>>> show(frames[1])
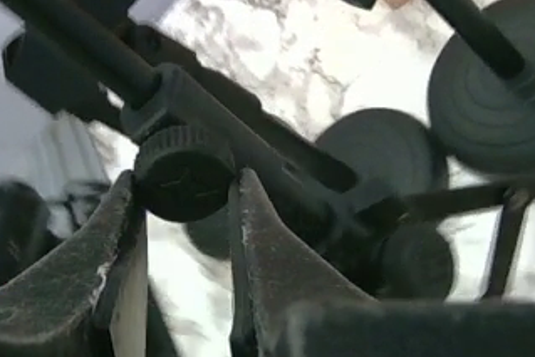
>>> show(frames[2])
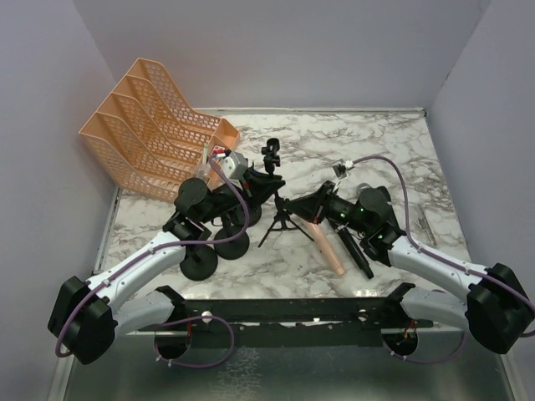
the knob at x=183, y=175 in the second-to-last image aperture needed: 0.021 meters
